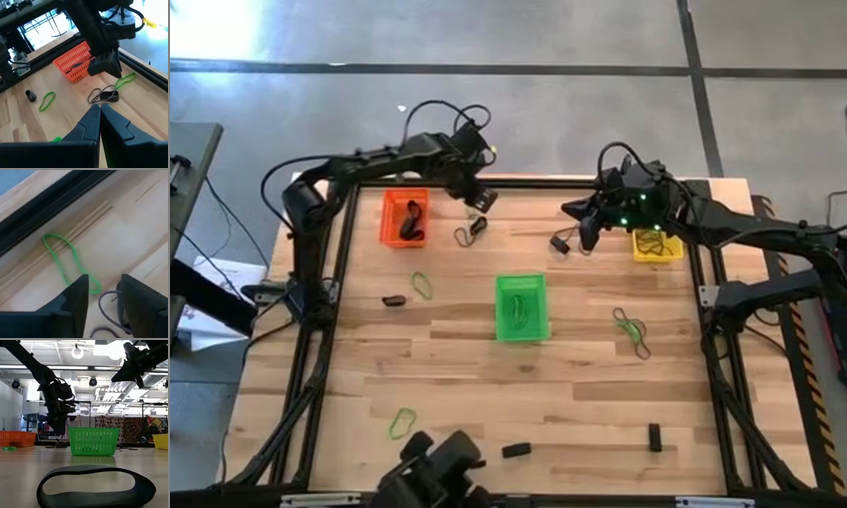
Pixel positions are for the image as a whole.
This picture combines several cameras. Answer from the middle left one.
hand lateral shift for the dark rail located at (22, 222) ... 7.1cm to the left
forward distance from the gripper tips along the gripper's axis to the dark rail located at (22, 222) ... 3.6cm
